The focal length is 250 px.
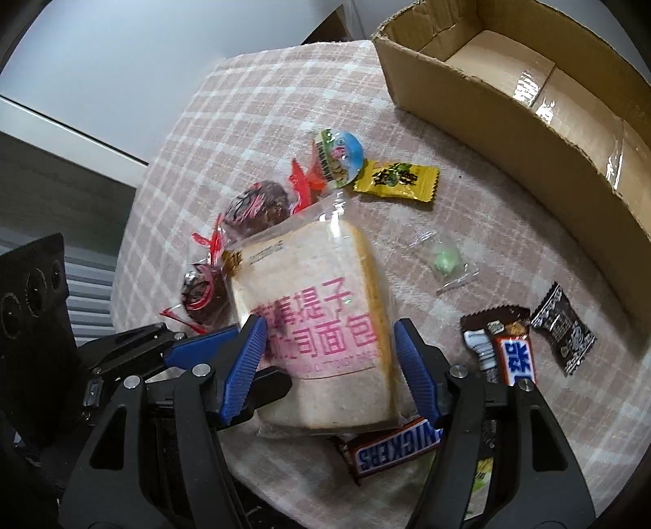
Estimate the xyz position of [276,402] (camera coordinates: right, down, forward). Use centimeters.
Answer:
(-2.6, 7.3, 11.0)

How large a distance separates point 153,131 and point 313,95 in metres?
0.281

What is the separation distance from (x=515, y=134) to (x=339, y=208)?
0.307 feet

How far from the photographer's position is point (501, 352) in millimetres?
90

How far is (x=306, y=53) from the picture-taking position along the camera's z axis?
20.3cm

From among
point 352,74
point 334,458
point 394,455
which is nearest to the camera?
point 394,455

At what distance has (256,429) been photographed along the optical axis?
0.483 feet

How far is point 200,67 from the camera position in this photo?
286 millimetres

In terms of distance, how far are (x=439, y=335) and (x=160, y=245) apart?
275 mm

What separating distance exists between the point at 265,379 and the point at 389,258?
0.298 feet

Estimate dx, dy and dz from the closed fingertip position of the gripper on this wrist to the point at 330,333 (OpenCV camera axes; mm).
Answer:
(0, -5, -28)

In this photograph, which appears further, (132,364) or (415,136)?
(415,136)

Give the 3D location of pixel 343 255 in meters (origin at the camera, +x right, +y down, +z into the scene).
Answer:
(0.007, -0.001, 0.107)

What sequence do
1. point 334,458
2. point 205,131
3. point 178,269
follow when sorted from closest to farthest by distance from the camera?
point 334,458 → point 178,269 → point 205,131

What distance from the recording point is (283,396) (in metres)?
0.104

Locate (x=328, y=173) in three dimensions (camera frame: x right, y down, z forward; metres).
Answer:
(0.001, -0.052, 0.149)

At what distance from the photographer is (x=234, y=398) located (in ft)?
0.226

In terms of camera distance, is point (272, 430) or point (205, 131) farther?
point (205, 131)

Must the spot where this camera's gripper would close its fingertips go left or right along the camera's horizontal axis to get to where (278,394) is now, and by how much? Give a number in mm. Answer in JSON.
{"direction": "left", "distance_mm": 23}

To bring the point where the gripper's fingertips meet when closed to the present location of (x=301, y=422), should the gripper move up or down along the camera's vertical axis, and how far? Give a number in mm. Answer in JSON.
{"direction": "down", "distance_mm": 44}

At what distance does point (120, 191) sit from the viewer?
0.924 feet

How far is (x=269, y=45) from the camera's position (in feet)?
1.187

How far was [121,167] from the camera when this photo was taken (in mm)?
263

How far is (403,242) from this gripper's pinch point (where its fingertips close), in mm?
62

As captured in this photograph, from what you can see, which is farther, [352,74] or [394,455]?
[352,74]

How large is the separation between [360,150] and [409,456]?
0.563 feet

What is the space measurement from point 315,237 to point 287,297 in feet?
0.098
